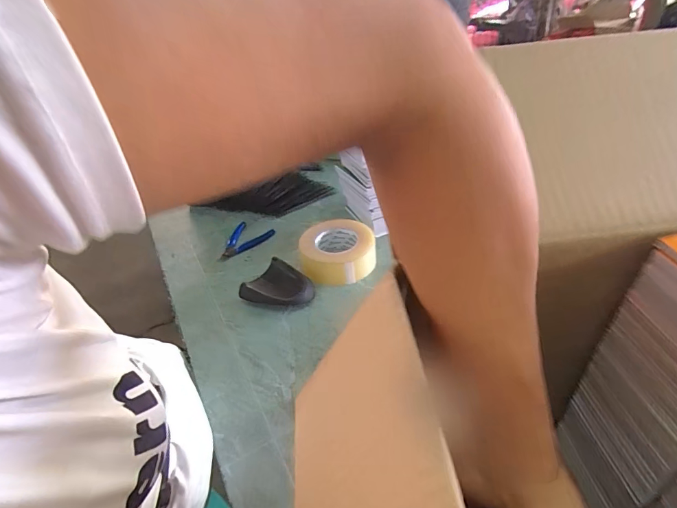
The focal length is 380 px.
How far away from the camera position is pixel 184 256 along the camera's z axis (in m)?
0.784

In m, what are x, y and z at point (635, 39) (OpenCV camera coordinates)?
(0.211, -0.152, 0.273)

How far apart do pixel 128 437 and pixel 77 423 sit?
39 mm

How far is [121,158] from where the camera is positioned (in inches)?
4.36

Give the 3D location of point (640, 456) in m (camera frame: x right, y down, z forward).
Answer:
(0.208, 0.139, 0.264)

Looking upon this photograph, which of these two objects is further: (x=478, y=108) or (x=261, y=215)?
(x=261, y=215)

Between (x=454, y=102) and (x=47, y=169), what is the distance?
0.141 metres

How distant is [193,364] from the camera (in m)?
0.561

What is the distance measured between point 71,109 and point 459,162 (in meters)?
0.136

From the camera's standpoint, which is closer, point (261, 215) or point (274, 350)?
point (274, 350)

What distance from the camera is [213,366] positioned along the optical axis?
0.553 m

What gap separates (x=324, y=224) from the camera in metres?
0.730

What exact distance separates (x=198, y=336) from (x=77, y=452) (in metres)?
0.432

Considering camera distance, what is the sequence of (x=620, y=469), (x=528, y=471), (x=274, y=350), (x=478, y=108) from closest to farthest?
(x=478, y=108)
(x=528, y=471)
(x=620, y=469)
(x=274, y=350)

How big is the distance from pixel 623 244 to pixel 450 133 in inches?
6.20

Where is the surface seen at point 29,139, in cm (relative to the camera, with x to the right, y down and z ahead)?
(-7.8, -2.9, 9.7)

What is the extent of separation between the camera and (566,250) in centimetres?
23.9

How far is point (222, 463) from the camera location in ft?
1.433

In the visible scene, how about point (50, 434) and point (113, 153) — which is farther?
point (50, 434)

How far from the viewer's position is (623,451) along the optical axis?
0.919 ft

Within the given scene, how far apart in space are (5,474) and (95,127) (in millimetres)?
150

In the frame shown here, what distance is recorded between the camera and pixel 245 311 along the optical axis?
2.078 feet

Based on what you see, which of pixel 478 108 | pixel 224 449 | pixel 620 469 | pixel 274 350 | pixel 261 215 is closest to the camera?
pixel 478 108
